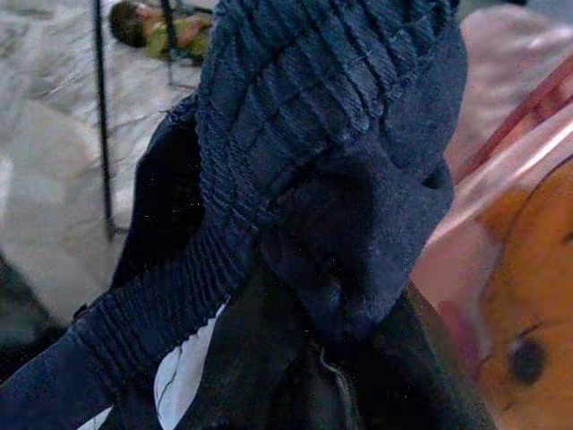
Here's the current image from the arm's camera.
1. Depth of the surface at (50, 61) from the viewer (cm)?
approximately 110.1 cm
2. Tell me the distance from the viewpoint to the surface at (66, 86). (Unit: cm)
approximately 104.8 cm
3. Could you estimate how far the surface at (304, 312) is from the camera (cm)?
approximately 6.2 cm
